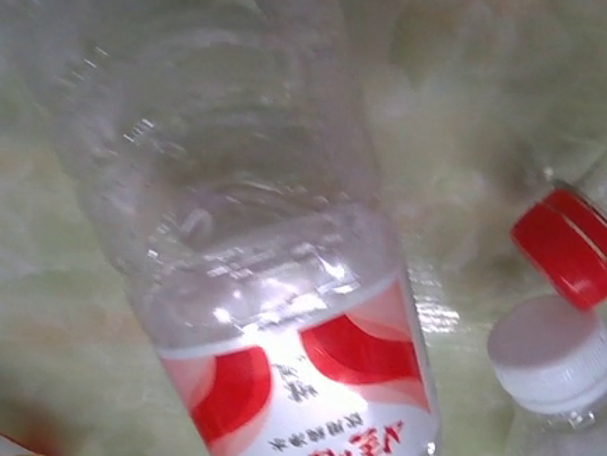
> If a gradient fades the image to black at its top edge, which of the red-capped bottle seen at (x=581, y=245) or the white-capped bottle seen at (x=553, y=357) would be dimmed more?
The red-capped bottle
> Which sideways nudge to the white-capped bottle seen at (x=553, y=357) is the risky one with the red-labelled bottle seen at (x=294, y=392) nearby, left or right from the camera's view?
Left
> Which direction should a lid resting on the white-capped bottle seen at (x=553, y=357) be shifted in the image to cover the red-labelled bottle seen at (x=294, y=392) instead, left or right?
Left
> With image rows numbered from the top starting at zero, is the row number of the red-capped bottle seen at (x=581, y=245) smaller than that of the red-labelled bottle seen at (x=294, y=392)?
Yes
